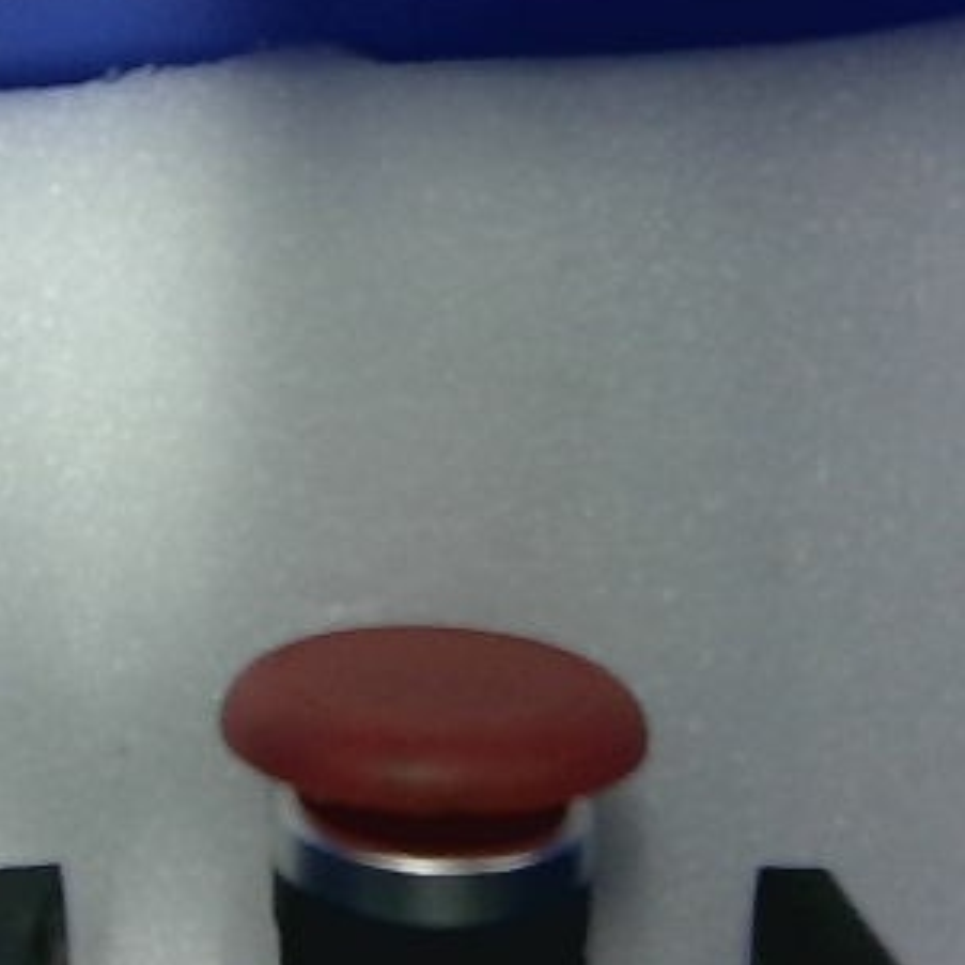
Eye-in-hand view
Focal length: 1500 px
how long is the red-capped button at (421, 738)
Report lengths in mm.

~45 mm

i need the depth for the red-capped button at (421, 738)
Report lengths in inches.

~6.1 in

